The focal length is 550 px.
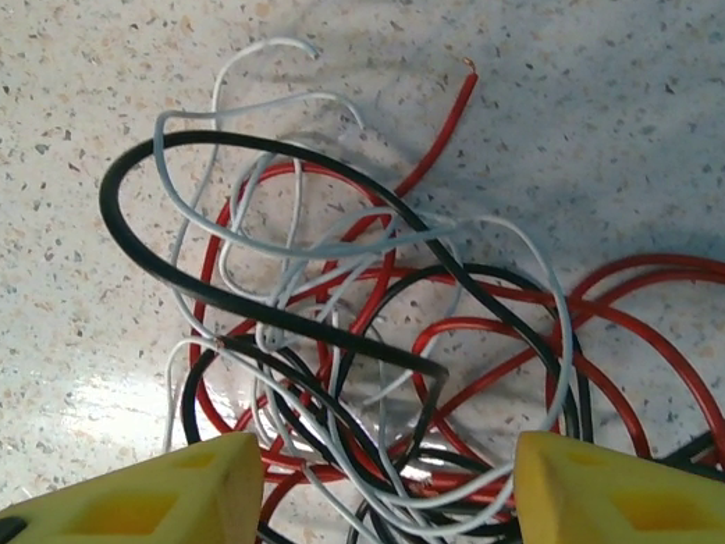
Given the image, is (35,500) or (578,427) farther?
(578,427)

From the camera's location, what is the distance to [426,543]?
15.7 centimetres

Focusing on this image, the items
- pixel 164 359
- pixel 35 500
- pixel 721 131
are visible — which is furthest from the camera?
pixel 164 359

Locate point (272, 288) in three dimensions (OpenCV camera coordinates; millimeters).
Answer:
(-28, 5, 172)

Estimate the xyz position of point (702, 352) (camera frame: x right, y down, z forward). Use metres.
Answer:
(0.103, 0.024, 0.161)

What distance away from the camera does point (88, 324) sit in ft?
0.60

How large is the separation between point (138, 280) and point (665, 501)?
0.517ft

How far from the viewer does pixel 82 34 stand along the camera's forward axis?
167 millimetres

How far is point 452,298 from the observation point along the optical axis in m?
0.17

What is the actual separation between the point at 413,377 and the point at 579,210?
0.233ft

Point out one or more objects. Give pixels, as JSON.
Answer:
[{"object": "cables", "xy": [377, 320]}]

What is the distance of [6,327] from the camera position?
185mm

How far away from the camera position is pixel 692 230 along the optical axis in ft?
0.51

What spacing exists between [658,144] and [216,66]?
133 mm

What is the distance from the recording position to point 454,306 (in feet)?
0.54

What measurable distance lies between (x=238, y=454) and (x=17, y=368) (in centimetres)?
14.3

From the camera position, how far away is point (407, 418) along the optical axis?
0.17m
